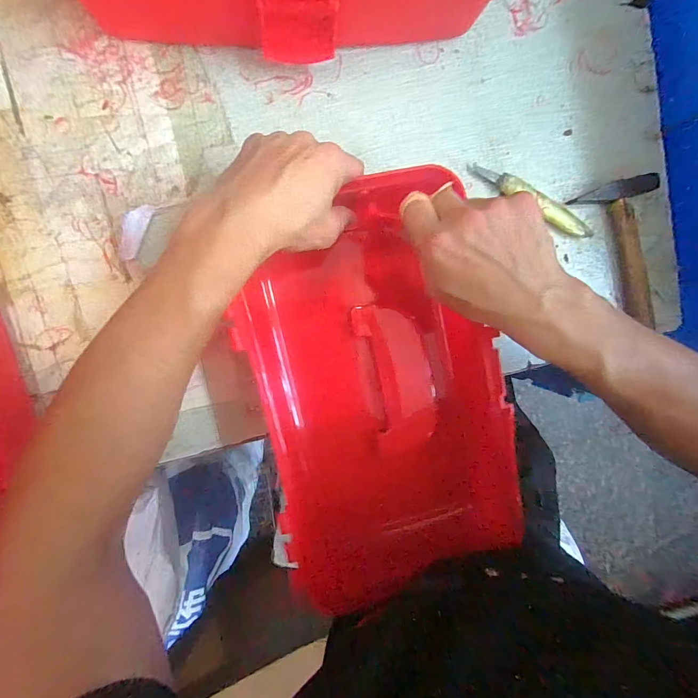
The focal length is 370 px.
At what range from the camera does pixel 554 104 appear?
1.238ft

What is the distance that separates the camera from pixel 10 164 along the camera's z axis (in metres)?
0.32

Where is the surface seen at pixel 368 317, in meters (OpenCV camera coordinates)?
(0.020, -0.032, 0.380)

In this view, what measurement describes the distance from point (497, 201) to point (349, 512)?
299 mm

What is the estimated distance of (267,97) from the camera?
0.34 metres

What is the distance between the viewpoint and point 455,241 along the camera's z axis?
0.24 meters

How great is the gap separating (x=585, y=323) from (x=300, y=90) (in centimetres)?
31.4

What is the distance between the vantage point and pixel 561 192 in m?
0.39

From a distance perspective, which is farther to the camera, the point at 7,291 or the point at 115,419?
the point at 7,291

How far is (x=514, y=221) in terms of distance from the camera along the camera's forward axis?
0.24 metres

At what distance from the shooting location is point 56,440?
0.20m

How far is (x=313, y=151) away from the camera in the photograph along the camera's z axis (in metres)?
0.25

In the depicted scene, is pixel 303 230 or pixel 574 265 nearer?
pixel 303 230

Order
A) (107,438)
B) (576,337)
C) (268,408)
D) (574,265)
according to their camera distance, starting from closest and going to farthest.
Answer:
1. (107,438)
2. (576,337)
3. (268,408)
4. (574,265)

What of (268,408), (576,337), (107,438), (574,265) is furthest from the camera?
(574,265)

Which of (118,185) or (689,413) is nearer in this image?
(689,413)

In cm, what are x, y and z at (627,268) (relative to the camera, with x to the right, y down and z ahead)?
(29.5, -8.6, 39.5)

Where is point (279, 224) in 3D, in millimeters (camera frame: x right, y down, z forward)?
(-45, -81, 241)

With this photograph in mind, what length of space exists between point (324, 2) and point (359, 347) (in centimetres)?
27.8

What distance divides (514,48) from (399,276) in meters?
0.25

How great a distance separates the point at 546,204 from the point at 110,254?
1.378 feet

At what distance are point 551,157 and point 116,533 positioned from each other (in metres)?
0.49

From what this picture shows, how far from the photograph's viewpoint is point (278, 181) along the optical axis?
23.9 cm
